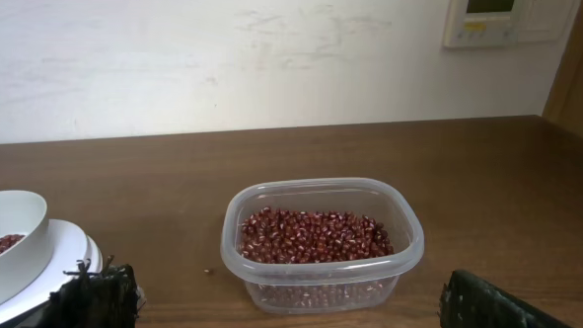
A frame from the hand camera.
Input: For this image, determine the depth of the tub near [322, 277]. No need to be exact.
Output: I'd estimate 22 centimeters.
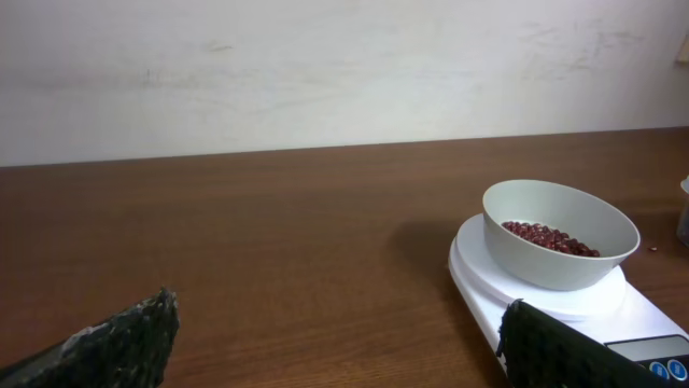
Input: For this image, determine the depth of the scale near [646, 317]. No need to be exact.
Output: I'd estimate 28 centimeters.
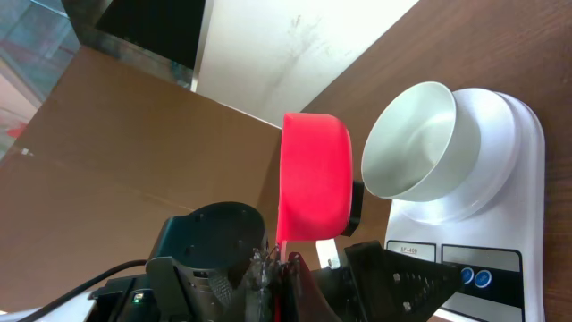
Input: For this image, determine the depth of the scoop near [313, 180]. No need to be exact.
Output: I'd estimate 11 centimeters.
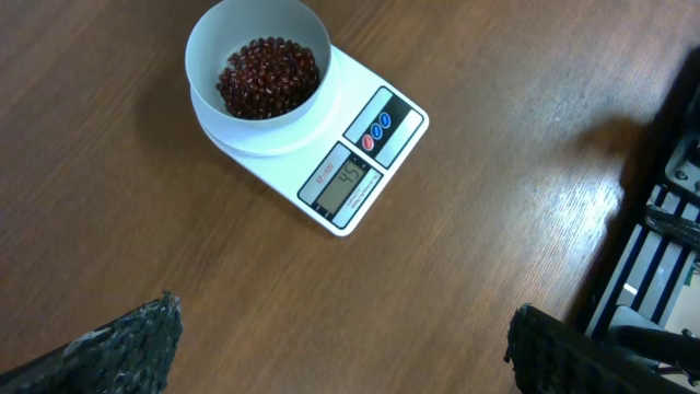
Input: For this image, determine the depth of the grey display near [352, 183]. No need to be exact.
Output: I'd estimate 34 centimeters.
